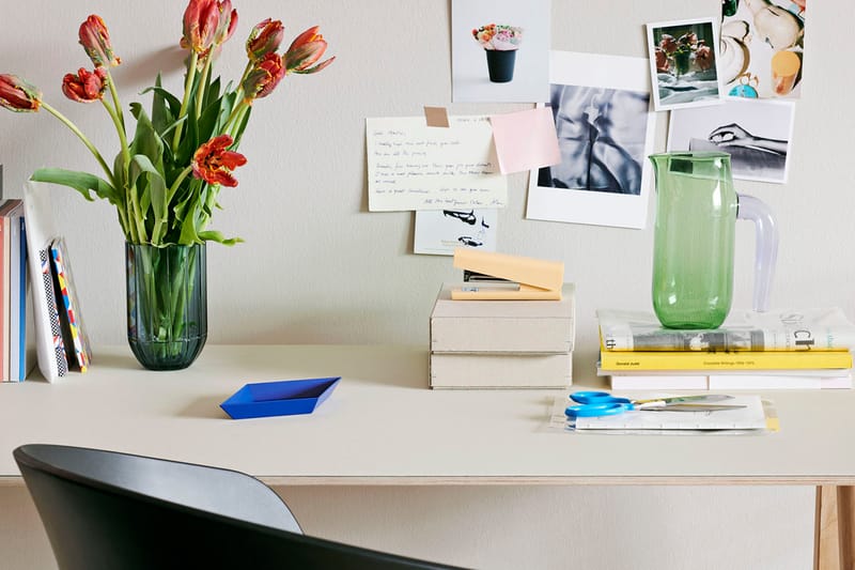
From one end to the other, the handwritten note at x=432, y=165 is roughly 0.19 metres.
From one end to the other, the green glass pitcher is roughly 0.22 metres.
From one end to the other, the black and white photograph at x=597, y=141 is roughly 0.23 metres.
